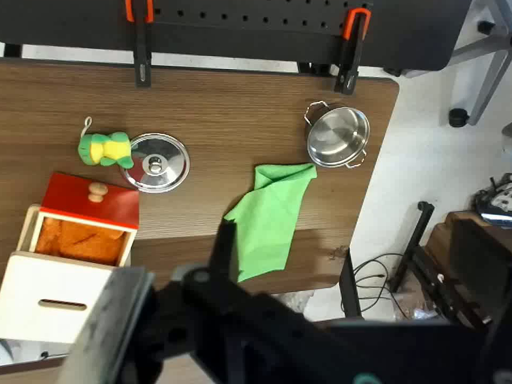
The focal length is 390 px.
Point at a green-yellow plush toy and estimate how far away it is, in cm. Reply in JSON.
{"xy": [107, 149], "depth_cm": 49.5}
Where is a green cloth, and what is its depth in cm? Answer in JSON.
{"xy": [272, 223], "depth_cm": 62.6}
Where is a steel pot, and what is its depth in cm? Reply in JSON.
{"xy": [338, 136], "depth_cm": 58.8}
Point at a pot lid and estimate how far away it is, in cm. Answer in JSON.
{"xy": [159, 176], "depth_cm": 56.2}
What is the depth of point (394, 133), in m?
1.383
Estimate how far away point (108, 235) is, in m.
0.519
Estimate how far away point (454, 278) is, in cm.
148.9
